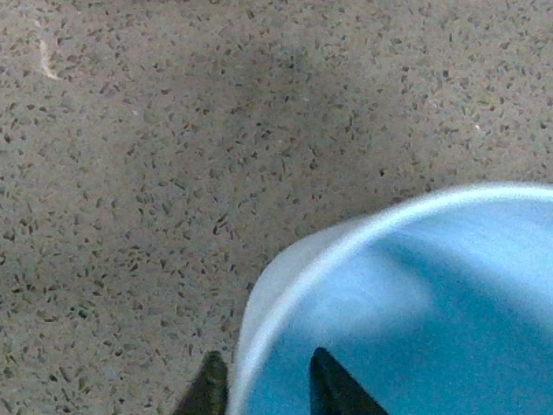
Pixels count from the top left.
1. I need to know if the spot at pixel <152, 299> is closer than 0.2 m to the camera. (yes/no)
Yes.
2. I need to know if the spot at pixel <58, 132> is closer than 0.3 m to the camera. (yes/no)
Yes.
3. I need to know if the spot at pixel <377, 48> is closer than 0.1 m to the camera. (yes/no)
No.
4. I need to know if the spot at pixel <185, 155> is closer than 0.08 m to the camera. (yes/no)
No.
5. I need to know if the spot at pixel <158, 247> is closer than 0.072 m to the camera. (yes/no)
No.
6. I need to know if the spot at pixel <39, 336> is closer than 0.2 m to the camera. (yes/no)
Yes.
7. What is the depth value of the spot at pixel <315, 367> (m)? Digits only.
0.093
8. Kindly provide the distance between the spot at pixel <152, 299> and the spot at pixel <377, 48>. I need it in m. Digits only.
0.109
